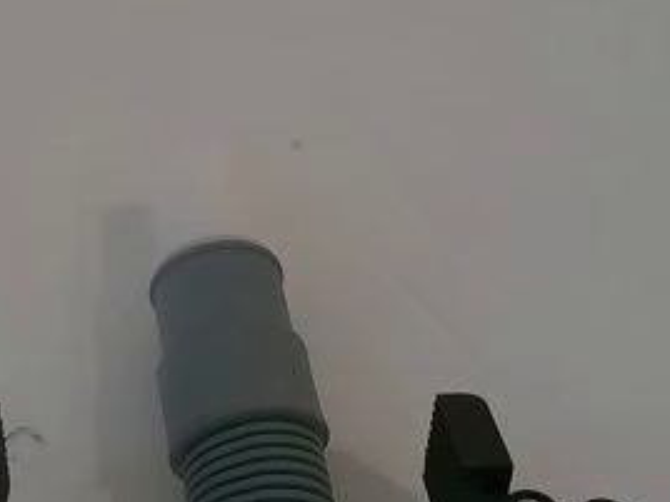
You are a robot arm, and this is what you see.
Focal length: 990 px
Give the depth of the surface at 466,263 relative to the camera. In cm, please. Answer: About 19.8 cm
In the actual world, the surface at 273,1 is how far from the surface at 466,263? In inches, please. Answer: About 3.4 in
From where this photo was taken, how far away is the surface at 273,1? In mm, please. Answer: About 241 mm
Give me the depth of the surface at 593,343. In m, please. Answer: About 0.192 m
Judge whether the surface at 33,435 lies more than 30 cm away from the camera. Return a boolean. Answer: False
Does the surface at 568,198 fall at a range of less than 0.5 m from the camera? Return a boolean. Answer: True
